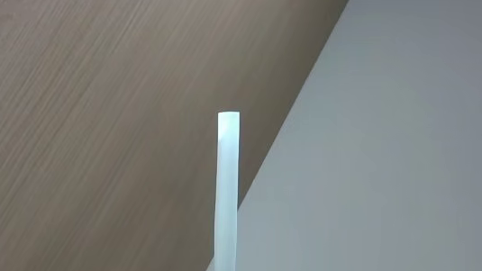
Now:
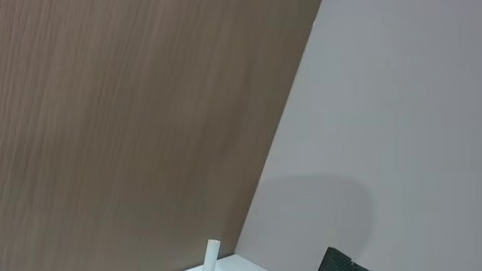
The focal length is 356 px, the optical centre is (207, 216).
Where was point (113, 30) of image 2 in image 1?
[61, 219]
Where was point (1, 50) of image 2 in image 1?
out of view
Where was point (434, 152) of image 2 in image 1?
out of view
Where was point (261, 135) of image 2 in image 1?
out of view
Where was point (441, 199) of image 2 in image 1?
out of view
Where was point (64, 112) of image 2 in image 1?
out of view
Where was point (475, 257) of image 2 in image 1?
out of view
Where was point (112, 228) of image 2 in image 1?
out of view
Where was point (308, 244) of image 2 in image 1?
out of view
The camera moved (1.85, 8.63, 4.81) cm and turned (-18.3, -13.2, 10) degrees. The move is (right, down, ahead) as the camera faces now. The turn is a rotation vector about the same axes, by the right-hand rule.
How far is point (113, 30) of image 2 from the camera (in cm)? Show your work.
In image 1: (61, 219)
Lens distortion: small
With the camera's turn undone = (61, 219) rotated by (18.3, 13.2, -10) degrees = (139, 124)
Disparity in y = 124 - 30 = 94 px
Pixels from centre = 124 - 216 = -92 px
Depth = (focal length * move down - pixels from centre * move ahead) / disparity = (356 * 8.63 - (-92) * 4.81) / 94 = (3072.28 - (-442.52)) / 94 = 3514.8 / 94 = 37.4 cm
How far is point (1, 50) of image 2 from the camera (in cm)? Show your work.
In image 1: out of view, so can't triangulate
Depth ≈ 28.8 cm
